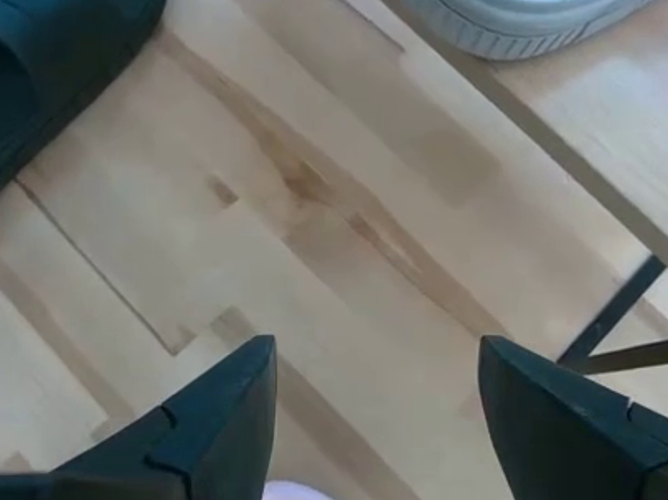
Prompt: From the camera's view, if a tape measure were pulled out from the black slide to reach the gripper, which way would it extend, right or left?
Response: right

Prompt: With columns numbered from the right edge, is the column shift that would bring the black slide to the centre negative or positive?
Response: negative

